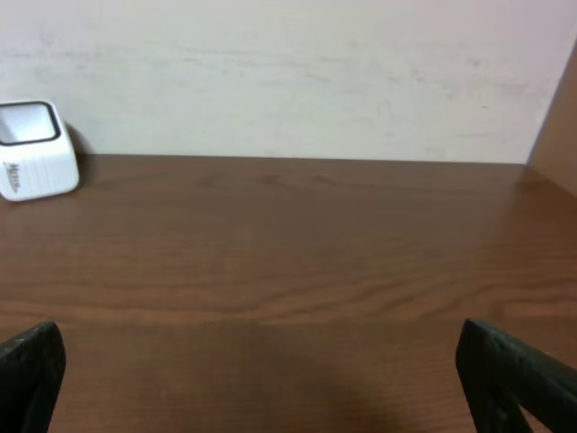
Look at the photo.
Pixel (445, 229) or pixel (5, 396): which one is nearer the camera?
pixel (5, 396)
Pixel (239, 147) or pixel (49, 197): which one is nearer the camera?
pixel (49, 197)
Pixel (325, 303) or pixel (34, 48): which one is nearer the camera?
pixel (325, 303)
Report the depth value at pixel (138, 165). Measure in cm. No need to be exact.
~55 centimetres
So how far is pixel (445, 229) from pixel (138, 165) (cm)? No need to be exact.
~42 centimetres
